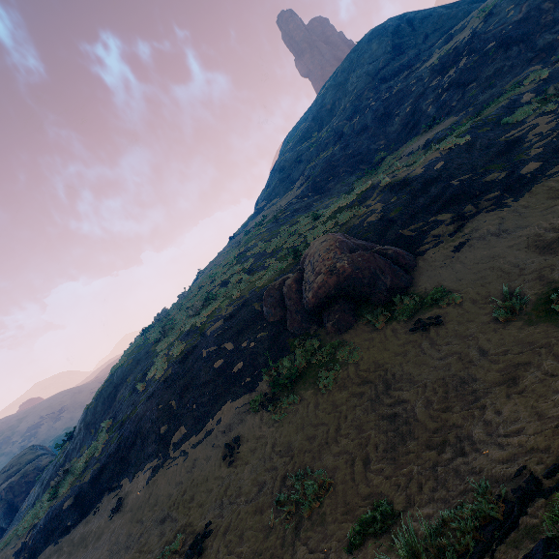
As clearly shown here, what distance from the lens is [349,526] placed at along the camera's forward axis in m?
4.00

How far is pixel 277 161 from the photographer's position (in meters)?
45.0

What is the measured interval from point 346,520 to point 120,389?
1708cm

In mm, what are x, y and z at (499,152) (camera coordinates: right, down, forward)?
(8759, -5063, 12320)

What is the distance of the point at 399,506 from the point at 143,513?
8.62 m

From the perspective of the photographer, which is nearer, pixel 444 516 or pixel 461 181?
pixel 444 516

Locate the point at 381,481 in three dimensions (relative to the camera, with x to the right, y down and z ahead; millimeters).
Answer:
(1436, 2838, 4355)

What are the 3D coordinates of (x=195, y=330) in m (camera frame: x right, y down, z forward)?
(-4.17, 2.53, 15.43)

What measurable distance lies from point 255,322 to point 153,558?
7.72 metres

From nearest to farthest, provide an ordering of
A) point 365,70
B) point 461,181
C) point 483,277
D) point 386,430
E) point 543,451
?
point 543,451 → point 386,430 → point 483,277 → point 461,181 → point 365,70

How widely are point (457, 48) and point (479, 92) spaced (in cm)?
791

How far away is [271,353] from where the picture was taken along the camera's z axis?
11.1 meters

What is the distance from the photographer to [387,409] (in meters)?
5.85

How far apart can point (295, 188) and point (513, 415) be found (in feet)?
95.8

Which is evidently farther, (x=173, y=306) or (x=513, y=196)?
(x=173, y=306)

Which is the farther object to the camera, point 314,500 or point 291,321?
point 291,321

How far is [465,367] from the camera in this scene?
544 centimetres

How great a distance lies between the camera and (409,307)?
8.43 meters

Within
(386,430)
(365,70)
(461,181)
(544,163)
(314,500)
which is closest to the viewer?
(314,500)

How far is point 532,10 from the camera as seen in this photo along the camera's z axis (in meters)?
18.6

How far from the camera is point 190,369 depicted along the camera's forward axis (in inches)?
513

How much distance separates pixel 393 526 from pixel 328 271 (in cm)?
736

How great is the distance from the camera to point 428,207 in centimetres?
1211
